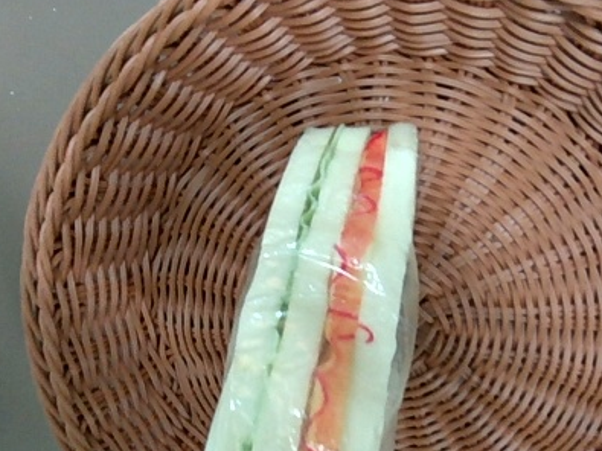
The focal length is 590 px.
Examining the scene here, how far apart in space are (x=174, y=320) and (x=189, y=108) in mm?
99

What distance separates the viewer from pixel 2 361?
0.317 meters

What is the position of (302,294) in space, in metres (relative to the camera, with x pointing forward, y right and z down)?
(0.187, 0.001, 0.022)

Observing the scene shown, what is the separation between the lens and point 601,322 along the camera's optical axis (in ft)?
0.765

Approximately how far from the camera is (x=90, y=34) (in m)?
0.280

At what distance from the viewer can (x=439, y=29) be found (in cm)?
22.1

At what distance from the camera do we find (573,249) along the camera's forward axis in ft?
0.759

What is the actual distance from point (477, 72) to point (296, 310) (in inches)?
4.85

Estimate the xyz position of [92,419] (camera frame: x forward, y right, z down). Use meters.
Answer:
(0.256, -0.090, 0.085)

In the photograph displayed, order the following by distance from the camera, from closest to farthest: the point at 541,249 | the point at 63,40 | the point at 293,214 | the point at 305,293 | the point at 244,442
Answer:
the point at 244,442 → the point at 305,293 → the point at 293,214 → the point at 541,249 → the point at 63,40

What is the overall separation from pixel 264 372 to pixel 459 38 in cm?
14.1

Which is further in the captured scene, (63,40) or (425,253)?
(63,40)

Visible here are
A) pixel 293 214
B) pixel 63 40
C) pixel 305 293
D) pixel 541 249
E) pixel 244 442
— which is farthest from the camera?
pixel 63 40

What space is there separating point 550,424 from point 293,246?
0.470 feet

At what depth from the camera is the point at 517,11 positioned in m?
0.199

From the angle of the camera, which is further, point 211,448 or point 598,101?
point 598,101

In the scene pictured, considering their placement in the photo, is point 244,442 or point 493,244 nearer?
point 244,442

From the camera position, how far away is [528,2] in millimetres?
193

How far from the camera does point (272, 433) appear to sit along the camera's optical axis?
16.2 centimetres

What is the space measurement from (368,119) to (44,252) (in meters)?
0.138

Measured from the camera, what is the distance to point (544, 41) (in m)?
0.205

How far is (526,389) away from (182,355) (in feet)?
0.519

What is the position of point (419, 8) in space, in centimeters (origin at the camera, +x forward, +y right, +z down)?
(21.3, 4.2, -7.6)
